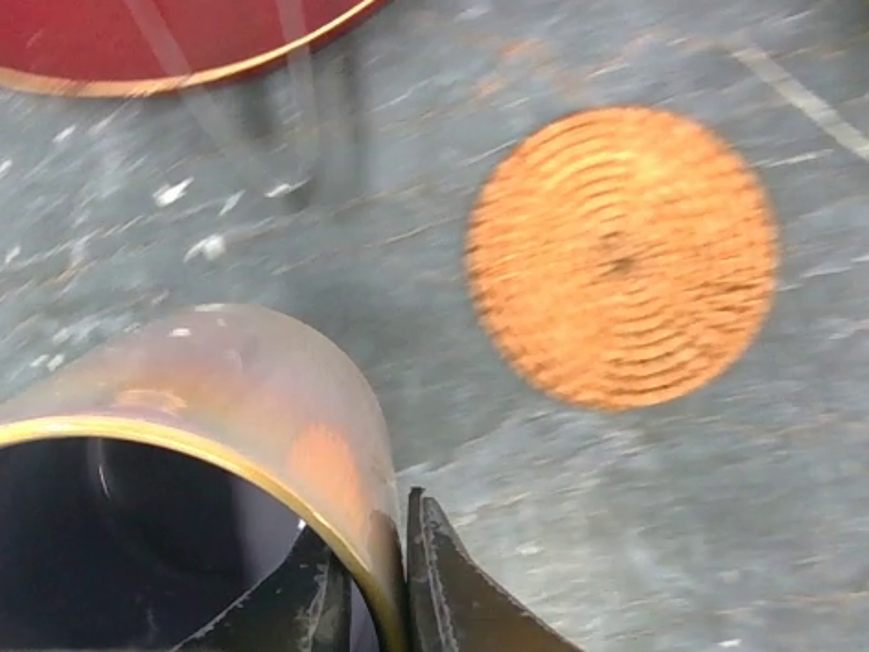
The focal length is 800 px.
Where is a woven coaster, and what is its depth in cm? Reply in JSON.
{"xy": [625, 238], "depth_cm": 28.2}
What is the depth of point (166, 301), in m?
0.292
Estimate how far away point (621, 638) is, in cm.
28.5
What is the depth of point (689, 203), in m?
0.282
